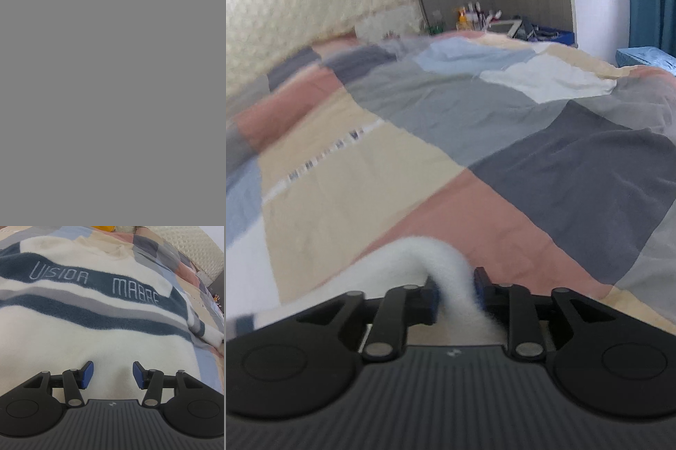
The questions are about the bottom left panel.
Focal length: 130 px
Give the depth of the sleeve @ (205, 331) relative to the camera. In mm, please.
353mm, roughly.
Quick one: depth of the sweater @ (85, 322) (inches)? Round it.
Somewhere near 8in.
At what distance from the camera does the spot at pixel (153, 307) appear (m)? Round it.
It's roughly 0.27m from the lens.
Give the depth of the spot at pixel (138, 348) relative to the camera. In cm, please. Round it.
Close to 20cm.
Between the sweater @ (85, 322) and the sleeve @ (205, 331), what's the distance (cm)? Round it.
It comes to 39cm.
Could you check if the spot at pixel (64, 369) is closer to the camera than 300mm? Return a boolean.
true
